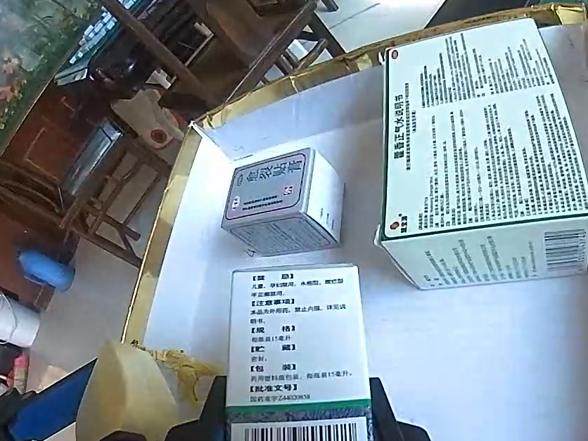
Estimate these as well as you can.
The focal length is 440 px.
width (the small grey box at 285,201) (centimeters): 5.5
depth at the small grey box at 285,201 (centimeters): 17.9
